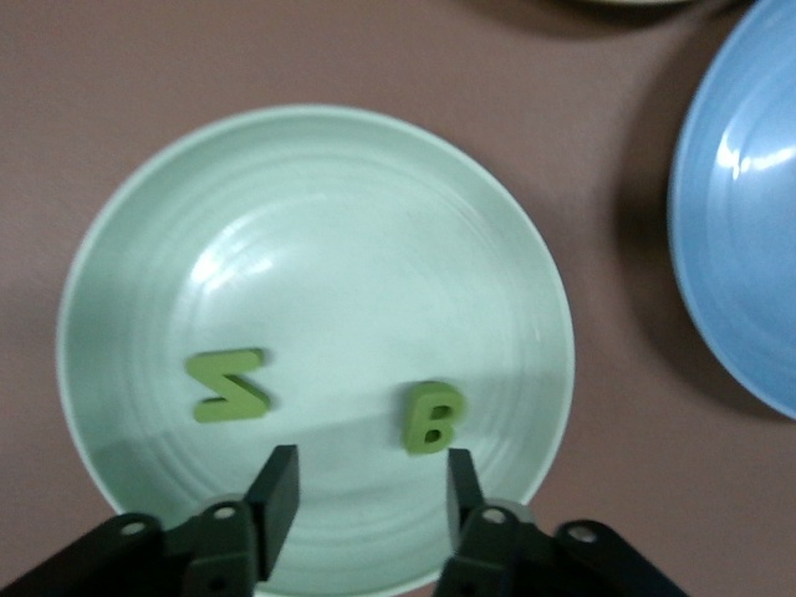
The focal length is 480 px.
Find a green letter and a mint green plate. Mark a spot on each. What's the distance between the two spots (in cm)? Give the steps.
Green letter: at (241, 401), depth: about 20.3 cm
Mint green plate: at (330, 239), depth: about 20.1 cm
Gap across the image: about 7.8 cm
Depth gap = 20.3 - 20.1 = 0.2 cm
Straight-line distance = sqrt(gap across the image^2 + depth gap^2) = sqrt(7.8^2 + 0.2^2) = 7.8 cm
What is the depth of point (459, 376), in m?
0.210
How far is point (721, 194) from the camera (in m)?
0.202
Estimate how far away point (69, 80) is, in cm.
19.3
